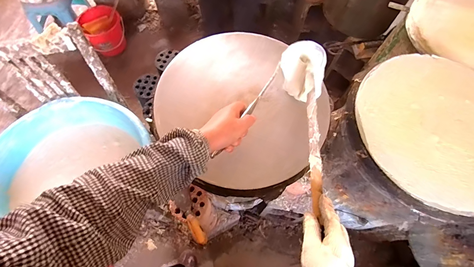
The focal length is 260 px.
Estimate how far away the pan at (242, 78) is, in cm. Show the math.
Edge pixels: (154, 116), (330, 116)
True span: about 40.0 cm
Span in the image = 330 - 154 = 176 px
Distance = focal length * true span / span in the image = 260 * 40.0 / 176 = 59.1 cm
